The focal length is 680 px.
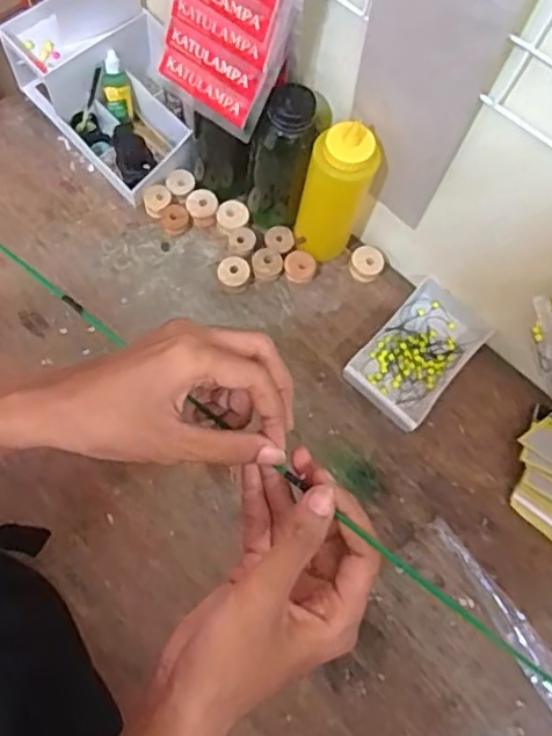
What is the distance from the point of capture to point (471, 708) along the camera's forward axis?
24.83 inches

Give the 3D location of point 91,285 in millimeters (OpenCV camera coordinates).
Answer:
(-197, -90, 705)

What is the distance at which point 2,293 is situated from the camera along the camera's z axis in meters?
0.688

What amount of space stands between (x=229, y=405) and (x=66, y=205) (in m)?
0.411

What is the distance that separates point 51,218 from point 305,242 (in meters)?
0.278

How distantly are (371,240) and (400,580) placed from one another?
32.4 cm

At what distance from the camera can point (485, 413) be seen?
2.284 ft

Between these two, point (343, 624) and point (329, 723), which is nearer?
point (343, 624)

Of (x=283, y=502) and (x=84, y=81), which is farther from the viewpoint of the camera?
(x=84, y=81)

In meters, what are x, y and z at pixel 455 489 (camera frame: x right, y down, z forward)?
(0.161, 0.103, 0.671)

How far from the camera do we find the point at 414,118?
54.4 centimetres

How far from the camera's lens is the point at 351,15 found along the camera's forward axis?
50.4 centimetres

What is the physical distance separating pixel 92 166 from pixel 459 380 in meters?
0.456

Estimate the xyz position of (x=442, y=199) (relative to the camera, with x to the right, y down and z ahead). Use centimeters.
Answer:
(14.7, -15.3, 60.3)

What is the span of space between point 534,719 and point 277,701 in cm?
20.4

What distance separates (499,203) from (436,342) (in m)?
0.190

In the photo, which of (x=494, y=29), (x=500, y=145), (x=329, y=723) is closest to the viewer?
(x=494, y=29)

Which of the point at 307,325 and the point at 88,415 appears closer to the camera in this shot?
the point at 88,415

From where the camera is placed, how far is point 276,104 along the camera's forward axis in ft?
1.880

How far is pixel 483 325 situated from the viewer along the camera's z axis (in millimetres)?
698

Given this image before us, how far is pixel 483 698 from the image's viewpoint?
24.98 inches

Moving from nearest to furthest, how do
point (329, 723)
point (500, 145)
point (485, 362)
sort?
1. point (500, 145)
2. point (329, 723)
3. point (485, 362)

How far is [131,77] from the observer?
2.325 feet
